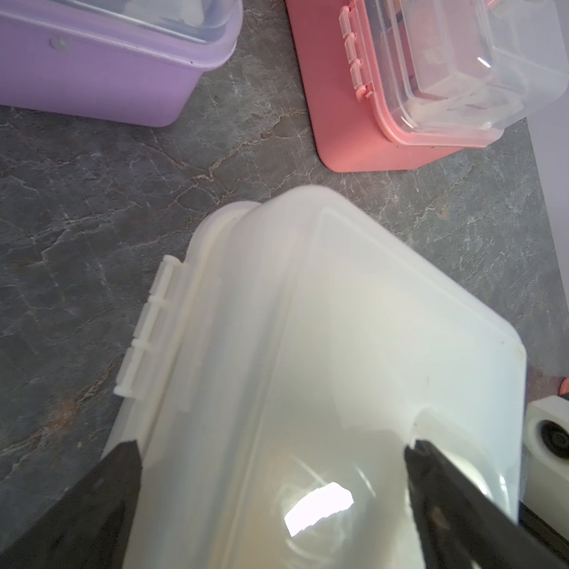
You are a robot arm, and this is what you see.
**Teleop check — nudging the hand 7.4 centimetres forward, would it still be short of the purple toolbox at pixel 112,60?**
yes

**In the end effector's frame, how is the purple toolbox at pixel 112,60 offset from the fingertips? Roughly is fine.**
left: 6 centimetres / up: 10 centimetres / forward: 10 centimetres

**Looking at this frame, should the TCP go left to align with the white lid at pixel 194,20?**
yes

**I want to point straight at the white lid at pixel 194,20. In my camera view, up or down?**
up

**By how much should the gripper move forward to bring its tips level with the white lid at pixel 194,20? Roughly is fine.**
10 centimetres

